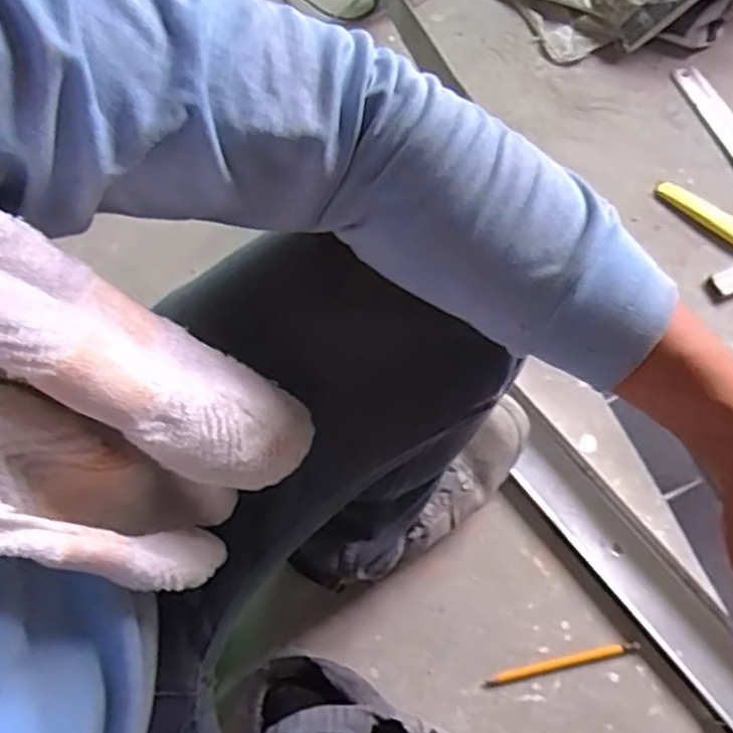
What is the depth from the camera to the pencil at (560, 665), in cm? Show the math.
Opposite edges: (482, 684), (640, 645)
Actual size across the view ≈ 17.0 cm
Size in the image = √((640 - 482)² + (684 - 645)²) = 163 px
Focal length ≈ 690 px
Distance = focal length × actual size / size in the image = 690 × 17.0 / 163 = 72.0 cm
